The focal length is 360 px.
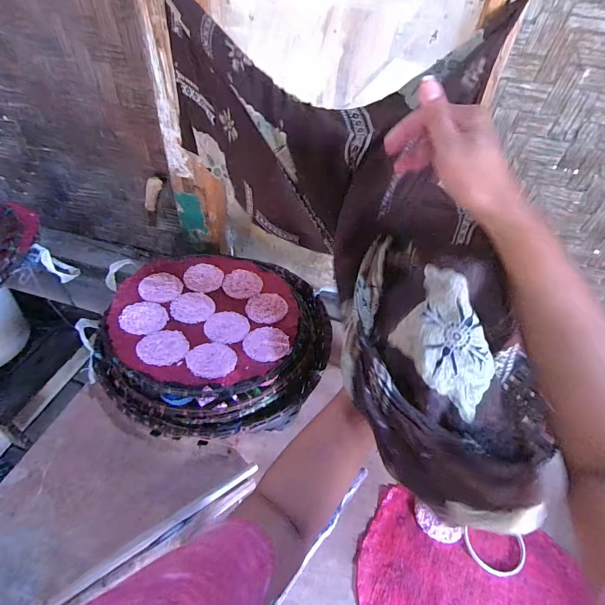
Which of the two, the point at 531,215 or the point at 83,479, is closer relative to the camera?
the point at 531,215

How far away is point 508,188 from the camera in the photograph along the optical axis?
286 mm

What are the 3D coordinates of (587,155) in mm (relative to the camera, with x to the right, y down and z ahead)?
(508, -263, 638)

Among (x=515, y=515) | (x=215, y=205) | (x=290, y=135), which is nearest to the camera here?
(x=515, y=515)

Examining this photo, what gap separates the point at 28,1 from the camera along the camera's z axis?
72.2 cm

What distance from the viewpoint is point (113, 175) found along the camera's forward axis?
1003 millimetres

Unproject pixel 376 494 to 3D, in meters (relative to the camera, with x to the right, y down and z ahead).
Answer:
(0.125, 0.326, 0.608)

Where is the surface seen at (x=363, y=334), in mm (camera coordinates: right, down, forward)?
(61, 32, 358)

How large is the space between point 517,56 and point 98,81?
85.3 centimetres

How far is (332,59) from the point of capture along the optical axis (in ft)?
2.031

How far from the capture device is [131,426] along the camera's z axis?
66.0 centimetres

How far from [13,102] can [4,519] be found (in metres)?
0.959

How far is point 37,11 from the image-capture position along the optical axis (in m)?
0.734

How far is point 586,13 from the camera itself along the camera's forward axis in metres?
0.515

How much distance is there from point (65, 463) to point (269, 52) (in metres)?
0.785

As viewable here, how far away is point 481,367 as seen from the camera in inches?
11.86

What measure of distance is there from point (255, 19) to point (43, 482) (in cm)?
83.0

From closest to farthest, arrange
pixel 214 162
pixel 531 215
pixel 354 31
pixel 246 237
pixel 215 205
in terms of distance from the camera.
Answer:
pixel 531 215 → pixel 354 31 → pixel 214 162 → pixel 215 205 → pixel 246 237

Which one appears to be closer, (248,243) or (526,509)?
(526,509)

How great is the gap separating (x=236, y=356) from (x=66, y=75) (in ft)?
2.626

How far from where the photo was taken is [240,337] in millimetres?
651

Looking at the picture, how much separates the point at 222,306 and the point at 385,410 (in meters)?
0.449

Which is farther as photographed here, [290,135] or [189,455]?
[189,455]
